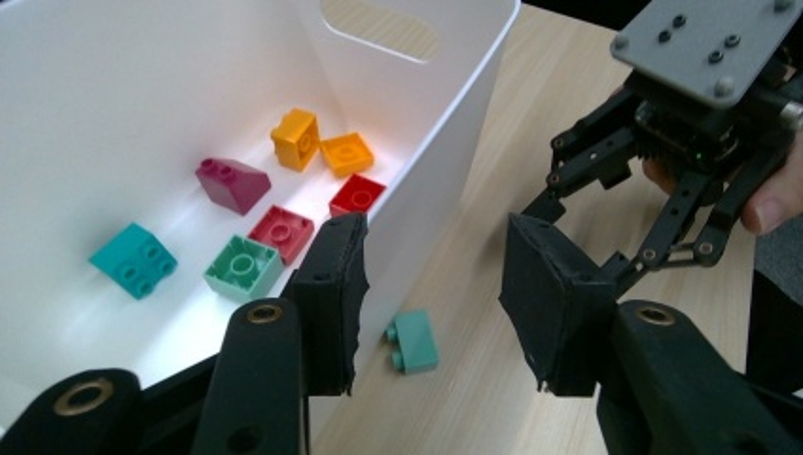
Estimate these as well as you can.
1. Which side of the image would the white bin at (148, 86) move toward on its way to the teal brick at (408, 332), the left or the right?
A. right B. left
A
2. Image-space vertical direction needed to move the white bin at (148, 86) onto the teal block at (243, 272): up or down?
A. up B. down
B
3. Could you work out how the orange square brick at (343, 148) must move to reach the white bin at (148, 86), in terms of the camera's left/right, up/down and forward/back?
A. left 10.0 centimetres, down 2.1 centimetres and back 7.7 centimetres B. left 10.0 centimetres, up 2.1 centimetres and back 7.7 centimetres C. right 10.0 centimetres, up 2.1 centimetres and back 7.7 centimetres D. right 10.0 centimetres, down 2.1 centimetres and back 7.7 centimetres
B
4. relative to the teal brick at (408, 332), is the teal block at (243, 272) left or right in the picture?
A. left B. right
A
